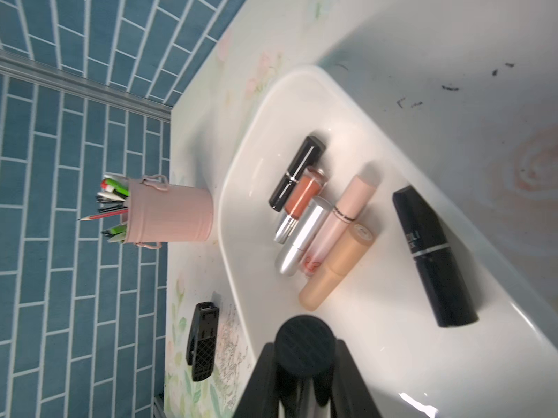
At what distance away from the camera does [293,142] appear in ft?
0.700

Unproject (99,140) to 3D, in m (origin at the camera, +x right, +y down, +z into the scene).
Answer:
(-0.445, -0.158, 0.636)

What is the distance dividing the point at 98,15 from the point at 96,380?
70.8 centimetres

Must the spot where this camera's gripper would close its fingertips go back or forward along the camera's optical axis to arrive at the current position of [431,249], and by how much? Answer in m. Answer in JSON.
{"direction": "forward", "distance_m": 0.030}

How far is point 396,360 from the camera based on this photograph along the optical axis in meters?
0.151

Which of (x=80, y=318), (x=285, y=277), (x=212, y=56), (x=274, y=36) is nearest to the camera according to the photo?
(x=285, y=277)

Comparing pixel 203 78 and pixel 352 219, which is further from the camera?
pixel 203 78

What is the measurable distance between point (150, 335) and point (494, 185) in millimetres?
775

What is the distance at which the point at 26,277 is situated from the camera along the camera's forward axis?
1.741ft

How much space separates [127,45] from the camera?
51.3 centimetres

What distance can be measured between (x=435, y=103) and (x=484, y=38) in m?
0.037

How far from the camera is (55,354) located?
539mm

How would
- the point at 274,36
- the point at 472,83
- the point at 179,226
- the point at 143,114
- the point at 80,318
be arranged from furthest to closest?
1. the point at 143,114
2. the point at 80,318
3. the point at 179,226
4. the point at 274,36
5. the point at 472,83

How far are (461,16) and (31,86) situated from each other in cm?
79.6

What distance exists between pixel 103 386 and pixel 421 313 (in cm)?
74.5

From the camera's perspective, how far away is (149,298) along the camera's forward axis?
2.165ft

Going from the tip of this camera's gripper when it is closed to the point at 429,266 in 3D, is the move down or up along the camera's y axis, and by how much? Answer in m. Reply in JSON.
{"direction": "up", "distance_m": 0.024}

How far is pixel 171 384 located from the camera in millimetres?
535

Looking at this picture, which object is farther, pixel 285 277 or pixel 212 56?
pixel 212 56

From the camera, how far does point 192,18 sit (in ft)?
1.471

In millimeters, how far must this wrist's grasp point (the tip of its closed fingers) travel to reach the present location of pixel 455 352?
101

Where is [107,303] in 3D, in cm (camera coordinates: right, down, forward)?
(-41.4, 21.7, 60.5)

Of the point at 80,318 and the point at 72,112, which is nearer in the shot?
the point at 80,318

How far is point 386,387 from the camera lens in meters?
0.155

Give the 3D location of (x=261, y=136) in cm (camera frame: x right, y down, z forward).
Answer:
(-1.4, -5.8, 20.4)

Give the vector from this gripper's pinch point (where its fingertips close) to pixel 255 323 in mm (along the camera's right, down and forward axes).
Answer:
(-27, 32, 96)

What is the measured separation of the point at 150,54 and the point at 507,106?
623 mm
